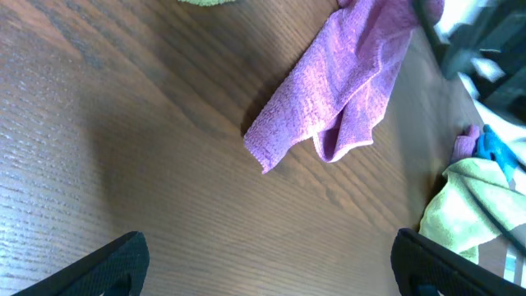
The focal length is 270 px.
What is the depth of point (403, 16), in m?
0.24
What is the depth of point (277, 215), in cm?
25.0
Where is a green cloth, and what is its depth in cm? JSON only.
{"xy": [455, 224], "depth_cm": 44.3}
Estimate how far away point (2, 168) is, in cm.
13.7
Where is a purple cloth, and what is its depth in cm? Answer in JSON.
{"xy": [464, 147], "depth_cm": 49.9}
